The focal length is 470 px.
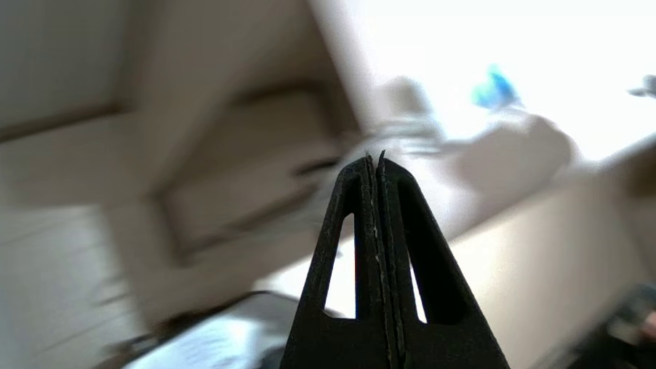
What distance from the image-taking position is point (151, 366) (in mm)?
684

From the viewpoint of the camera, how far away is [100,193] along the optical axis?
0.955 m

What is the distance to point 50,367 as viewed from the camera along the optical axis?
2.751ft

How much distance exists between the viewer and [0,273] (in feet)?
2.737

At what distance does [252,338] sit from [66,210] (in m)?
0.447

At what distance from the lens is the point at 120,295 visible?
2.994 feet

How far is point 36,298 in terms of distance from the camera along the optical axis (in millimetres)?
848

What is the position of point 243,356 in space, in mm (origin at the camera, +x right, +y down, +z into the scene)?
(-135, 274, 747)

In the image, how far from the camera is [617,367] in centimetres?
48.4

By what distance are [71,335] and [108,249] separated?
16.6cm

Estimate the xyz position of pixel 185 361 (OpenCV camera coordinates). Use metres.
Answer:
(-0.215, 0.265, 0.705)

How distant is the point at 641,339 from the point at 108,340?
2.816 feet

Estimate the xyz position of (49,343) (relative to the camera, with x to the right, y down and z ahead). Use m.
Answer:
(-0.503, 0.286, 0.845)

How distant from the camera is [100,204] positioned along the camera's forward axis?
941mm

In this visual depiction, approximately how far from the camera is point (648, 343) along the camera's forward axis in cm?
48.4

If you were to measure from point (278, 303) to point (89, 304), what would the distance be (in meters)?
0.375

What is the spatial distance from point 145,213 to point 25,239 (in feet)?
0.695

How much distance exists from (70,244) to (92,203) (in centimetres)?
9.2
